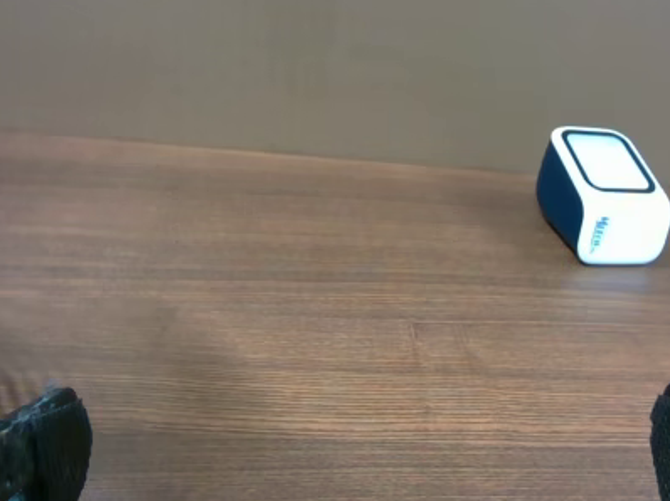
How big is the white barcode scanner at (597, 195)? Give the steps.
Real size ≈ 11.6 cm
Opposite edges: (537, 195), (665, 195)
Size in pixels = 665 - 537 = 128 px
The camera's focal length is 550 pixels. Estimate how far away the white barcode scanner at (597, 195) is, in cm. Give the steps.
Depth = focal length × real size / size in pixels = 550 × 11.6 / 128 = 49.8 cm
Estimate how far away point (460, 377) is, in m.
0.347
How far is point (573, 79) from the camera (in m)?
0.598
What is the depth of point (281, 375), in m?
0.331
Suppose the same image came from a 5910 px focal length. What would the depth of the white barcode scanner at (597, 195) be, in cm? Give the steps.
Depth = focal length × real size / size in pixels = 5910 × 11.6 / 128 = 535.6 cm
